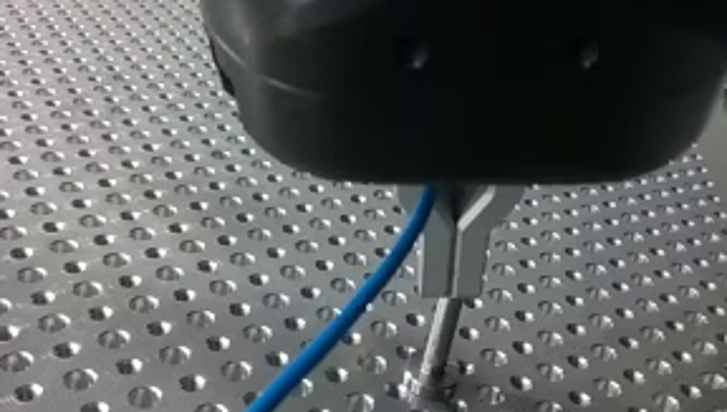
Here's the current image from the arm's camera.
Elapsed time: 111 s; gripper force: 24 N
Verify: the post stem seen at (437, 352) has smaller depth from the camera than the point at (543, 254).
yes
Which is nearest the camera out of the point at (6, 145) and the point at (450, 334)?
The point at (450, 334) is closer to the camera.
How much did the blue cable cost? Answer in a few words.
Can't tell from the photo.
Which sits further from the lens, the point at (594, 271) or the point at (569, 377)?
The point at (594, 271).
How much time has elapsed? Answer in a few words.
111 s
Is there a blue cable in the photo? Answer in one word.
Yes
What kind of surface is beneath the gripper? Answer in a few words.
A metal surface full of holes.
